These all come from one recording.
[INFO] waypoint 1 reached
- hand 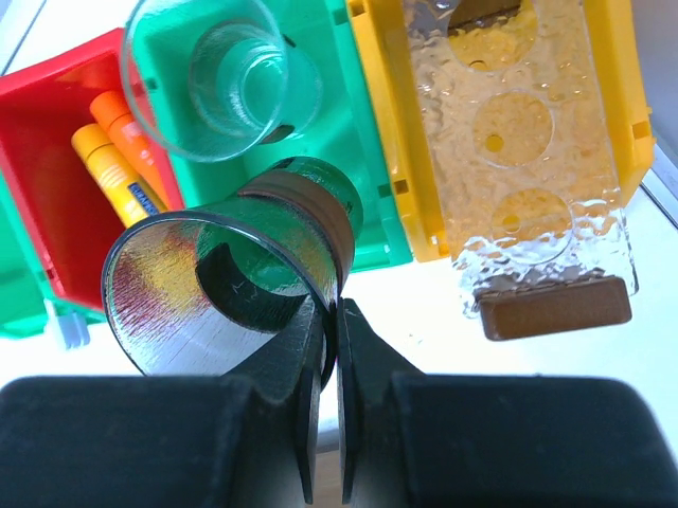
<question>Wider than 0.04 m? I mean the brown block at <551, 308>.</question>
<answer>no</answer>
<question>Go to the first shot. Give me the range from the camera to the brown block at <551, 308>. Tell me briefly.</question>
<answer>0.175 m from the camera.</answer>
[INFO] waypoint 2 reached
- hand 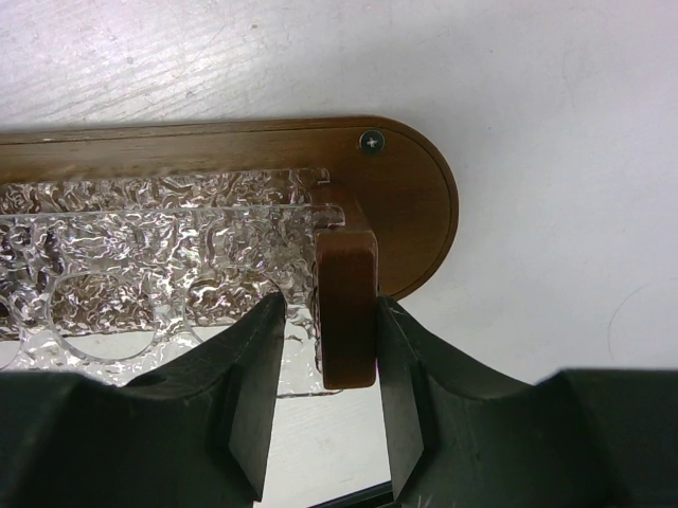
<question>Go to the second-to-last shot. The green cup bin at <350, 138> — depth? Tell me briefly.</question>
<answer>Somewhere near 0.291 m.</answer>
